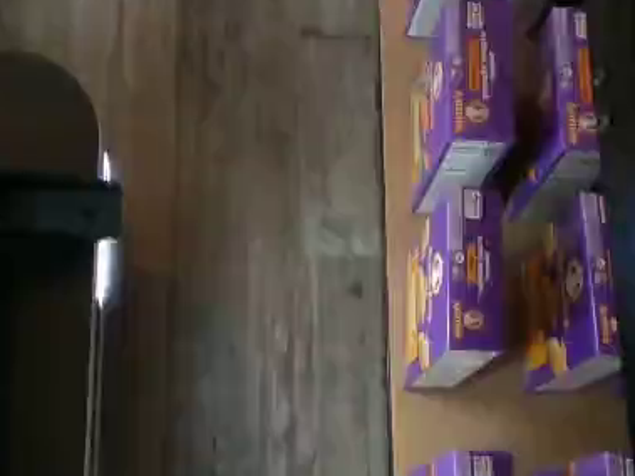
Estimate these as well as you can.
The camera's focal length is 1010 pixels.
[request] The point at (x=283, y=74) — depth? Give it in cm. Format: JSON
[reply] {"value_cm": 105.4}
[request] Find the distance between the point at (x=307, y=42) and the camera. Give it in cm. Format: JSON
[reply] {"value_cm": 106.5}
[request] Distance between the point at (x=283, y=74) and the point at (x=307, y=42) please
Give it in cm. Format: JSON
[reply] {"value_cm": 4.5}
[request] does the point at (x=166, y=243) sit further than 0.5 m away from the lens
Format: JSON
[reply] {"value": true}
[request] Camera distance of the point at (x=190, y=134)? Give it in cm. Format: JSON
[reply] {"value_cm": 103.1}
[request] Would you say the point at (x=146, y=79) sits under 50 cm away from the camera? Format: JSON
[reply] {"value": false}
